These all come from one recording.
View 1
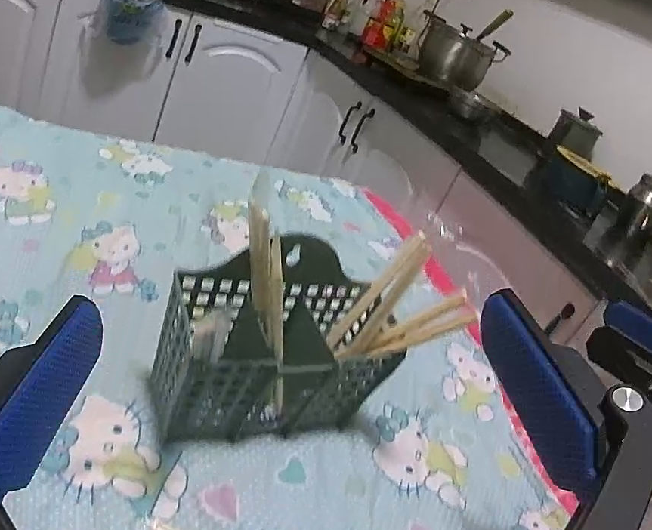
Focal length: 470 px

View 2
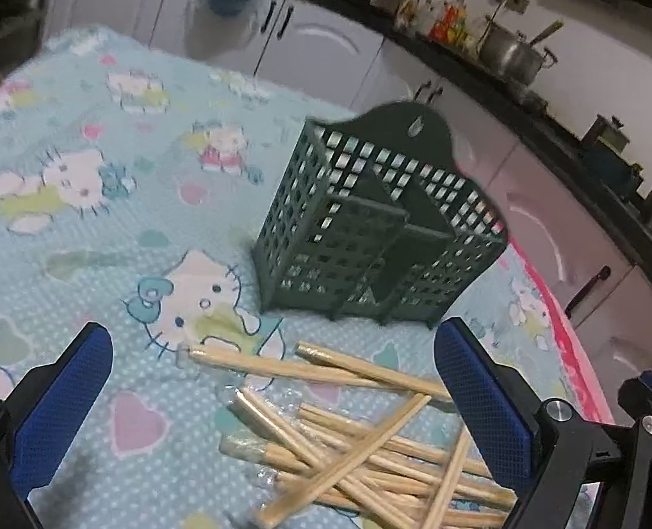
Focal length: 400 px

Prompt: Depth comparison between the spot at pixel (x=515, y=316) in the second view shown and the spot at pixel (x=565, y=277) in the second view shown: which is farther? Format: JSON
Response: {"estimate": "spot at pixel (x=565, y=277) in the second view shown"}

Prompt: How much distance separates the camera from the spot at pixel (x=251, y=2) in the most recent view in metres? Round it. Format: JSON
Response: {"estimate_m": 1.12}

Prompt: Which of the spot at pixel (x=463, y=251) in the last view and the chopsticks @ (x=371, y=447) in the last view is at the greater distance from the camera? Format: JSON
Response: {"estimate": "spot at pixel (x=463, y=251) in the last view"}

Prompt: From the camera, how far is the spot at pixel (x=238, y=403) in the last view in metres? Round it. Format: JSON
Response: {"estimate_m": 0.22}

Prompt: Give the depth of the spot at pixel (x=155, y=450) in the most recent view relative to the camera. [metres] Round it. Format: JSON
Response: {"estimate_m": 0.18}

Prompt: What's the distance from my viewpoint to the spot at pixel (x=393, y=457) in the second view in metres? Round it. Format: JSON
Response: {"estimate_m": 0.23}

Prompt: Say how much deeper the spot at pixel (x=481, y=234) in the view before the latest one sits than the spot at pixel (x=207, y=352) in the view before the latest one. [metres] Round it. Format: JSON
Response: {"estimate_m": 0.54}

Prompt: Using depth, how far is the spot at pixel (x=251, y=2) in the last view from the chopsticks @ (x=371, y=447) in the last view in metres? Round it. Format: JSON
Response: {"estimate_m": 1.37}

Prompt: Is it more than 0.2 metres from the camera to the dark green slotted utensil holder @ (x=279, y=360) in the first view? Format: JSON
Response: {"estimate": true}

